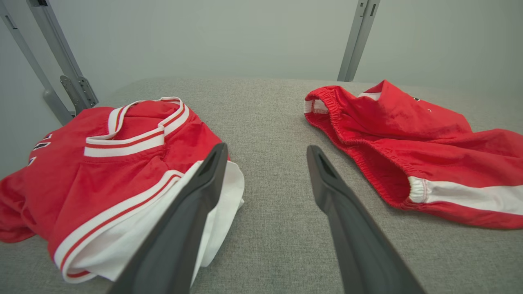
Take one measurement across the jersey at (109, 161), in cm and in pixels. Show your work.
True size ≈ 17.0 cm
Opposite edges: (48, 243), (156, 100)
Size in pixels = √((156 - 48)² + (243 - 100)²) = 179 px
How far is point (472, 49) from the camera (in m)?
0.640
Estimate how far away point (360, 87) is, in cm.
39.4
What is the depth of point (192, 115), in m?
0.266
